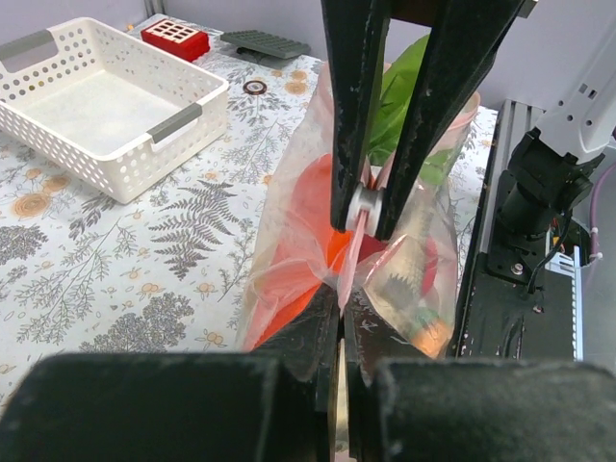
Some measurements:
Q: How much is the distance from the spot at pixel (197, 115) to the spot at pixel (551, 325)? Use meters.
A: 0.500 meters
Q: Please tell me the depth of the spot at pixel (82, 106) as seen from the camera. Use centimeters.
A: 66.4 centimeters
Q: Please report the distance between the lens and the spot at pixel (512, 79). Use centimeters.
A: 71.4 centimeters
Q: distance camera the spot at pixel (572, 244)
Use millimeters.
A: 521 millimeters
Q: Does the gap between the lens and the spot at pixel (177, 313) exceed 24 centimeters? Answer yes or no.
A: yes
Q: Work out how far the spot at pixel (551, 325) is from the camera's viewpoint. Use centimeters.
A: 44.1 centimeters
